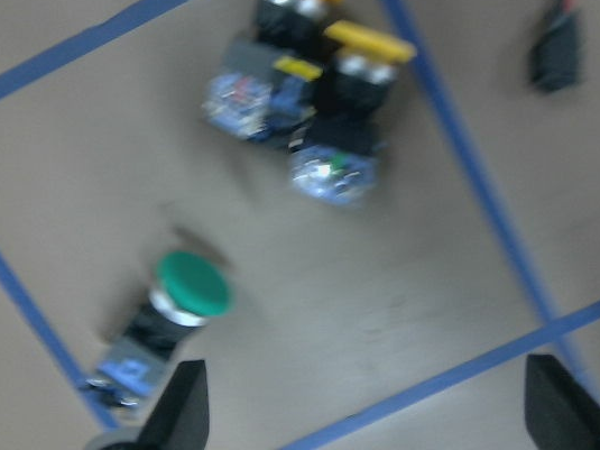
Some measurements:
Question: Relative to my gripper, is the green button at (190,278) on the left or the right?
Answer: left

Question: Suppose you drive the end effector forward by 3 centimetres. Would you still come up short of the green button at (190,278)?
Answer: Yes.

